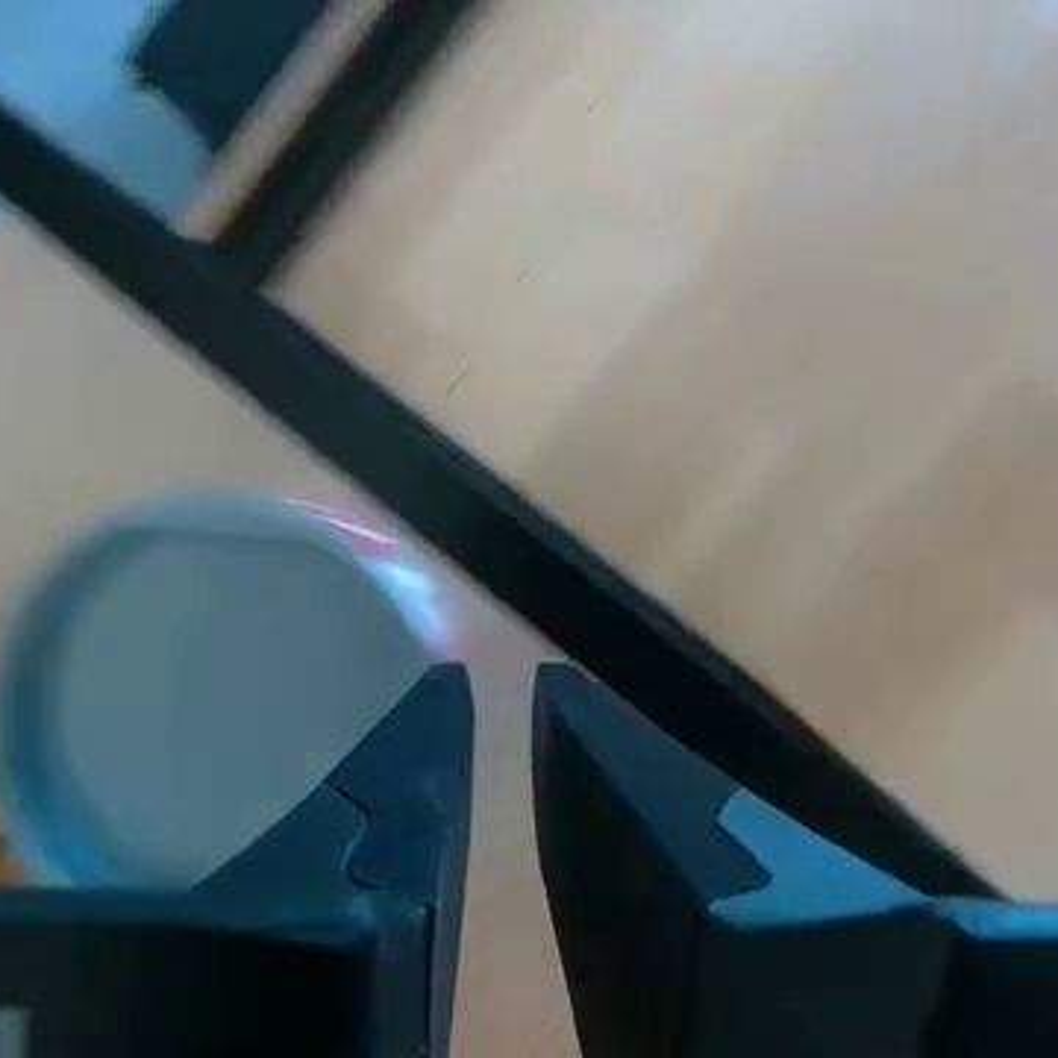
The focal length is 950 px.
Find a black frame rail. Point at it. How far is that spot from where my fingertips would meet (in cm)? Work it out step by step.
Where the fingertips would meet: pixel (495, 705), depth ≈ 11.0 cm
Black frame rail: pixel (174, 277), depth ≈ 12.8 cm
Ahead = object depth - fingertip depth = 12.8 - 11.0 = 1.8 cm
Right of the fingertips ≈ -4.1 cm
Down from the fingertips ≈ -5.4 cm
Total distance = sqrt(ahead^2 + right^2 + down^2) = sqrt(1.8^2 + (-4.1)^2 + (-5.4)^2) = 7.0 cm
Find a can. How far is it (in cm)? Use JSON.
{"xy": [233, 627], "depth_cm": 14.2}
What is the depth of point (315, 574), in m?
0.14
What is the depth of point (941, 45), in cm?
27.4
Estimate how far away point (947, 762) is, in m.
0.28
